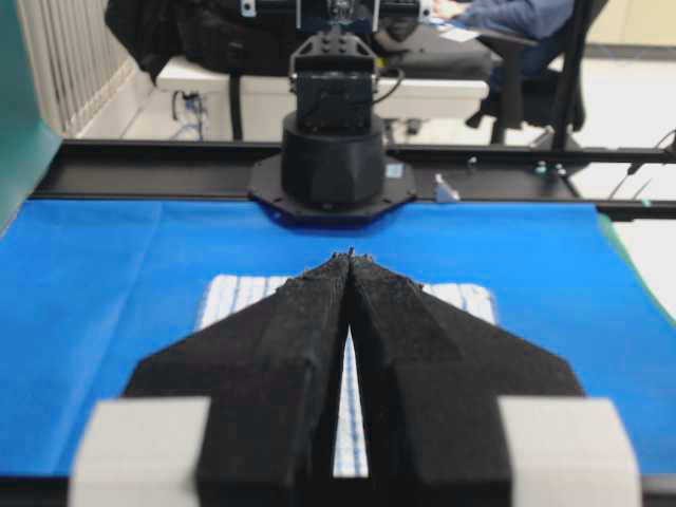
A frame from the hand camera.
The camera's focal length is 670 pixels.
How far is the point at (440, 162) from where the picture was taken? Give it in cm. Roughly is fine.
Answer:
93 cm or so.
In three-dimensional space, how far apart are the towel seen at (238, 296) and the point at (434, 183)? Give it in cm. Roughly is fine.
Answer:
Looks like 35 cm.
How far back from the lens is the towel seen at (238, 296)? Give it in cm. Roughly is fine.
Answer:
Approximately 64 cm.
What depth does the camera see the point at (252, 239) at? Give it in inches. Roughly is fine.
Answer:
Approximately 29 in.
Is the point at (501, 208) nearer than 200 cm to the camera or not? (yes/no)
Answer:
yes
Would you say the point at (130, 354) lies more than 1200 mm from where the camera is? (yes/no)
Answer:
no
